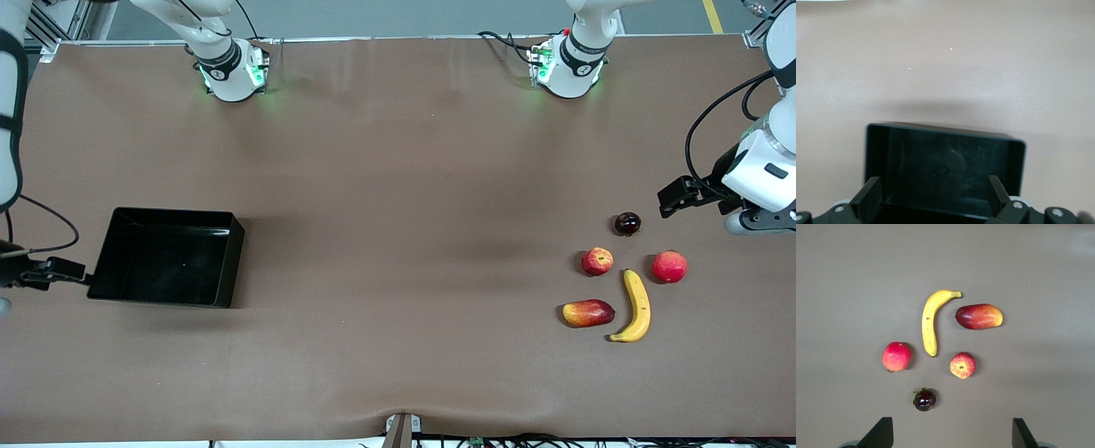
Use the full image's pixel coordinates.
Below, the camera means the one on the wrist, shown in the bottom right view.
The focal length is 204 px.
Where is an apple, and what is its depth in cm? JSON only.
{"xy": [962, 366], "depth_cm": 52.2}
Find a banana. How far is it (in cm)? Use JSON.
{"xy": [931, 321], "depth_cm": 54.3}
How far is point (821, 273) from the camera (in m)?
0.580
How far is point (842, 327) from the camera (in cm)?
59.4
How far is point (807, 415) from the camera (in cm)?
63.2
